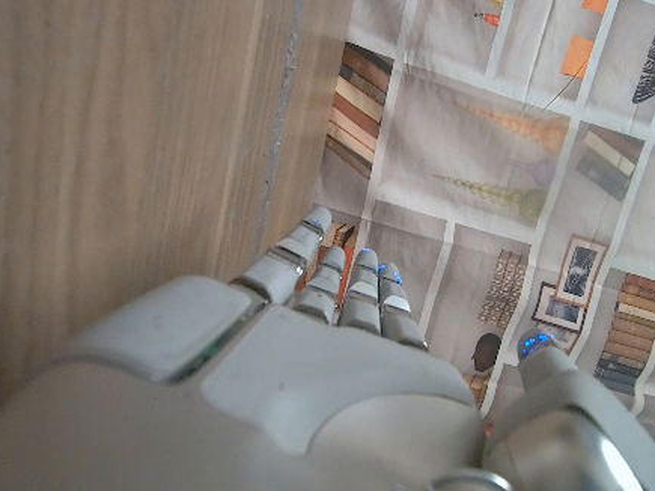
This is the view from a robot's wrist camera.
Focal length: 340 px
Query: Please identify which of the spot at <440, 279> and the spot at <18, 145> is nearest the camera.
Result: The spot at <18, 145>.
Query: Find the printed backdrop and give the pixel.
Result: <583, 146>
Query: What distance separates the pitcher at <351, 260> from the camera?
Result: Not found.
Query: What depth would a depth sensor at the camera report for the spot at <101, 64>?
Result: Around 13.0 cm.
